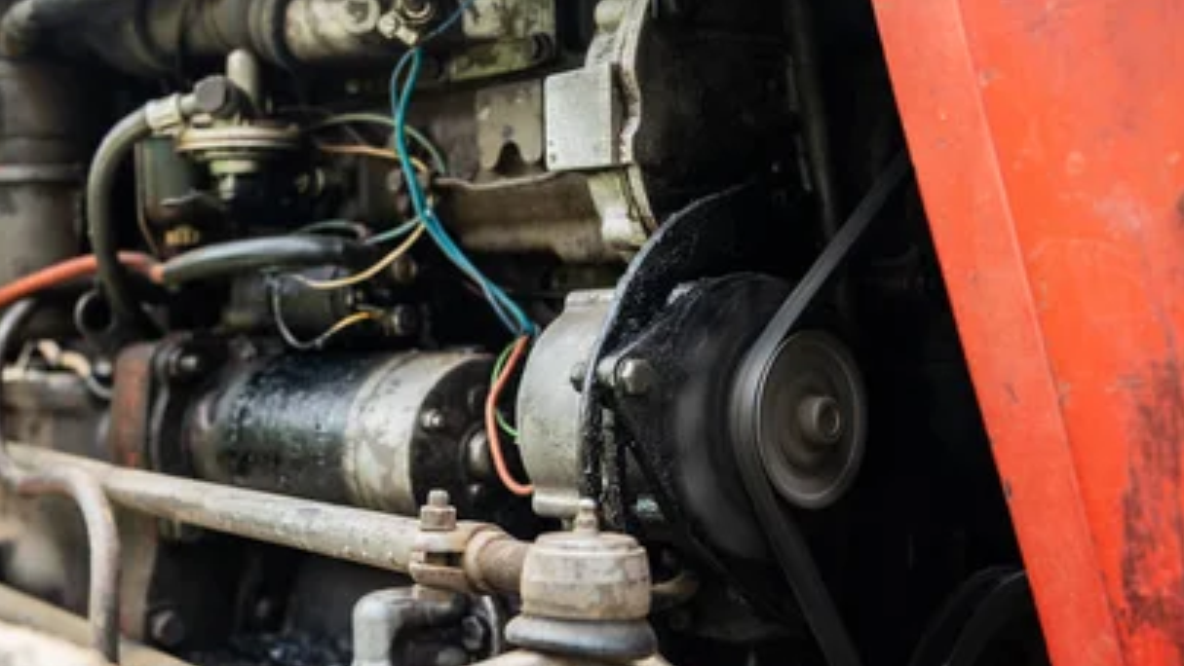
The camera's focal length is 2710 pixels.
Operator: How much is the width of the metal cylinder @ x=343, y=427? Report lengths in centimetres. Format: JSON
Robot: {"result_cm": 9}
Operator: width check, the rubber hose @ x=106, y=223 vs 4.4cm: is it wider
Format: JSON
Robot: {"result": false}
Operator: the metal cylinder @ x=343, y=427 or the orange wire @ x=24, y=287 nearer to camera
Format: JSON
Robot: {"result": "metal cylinder"}
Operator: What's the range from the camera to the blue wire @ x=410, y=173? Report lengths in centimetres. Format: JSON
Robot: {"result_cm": 167}
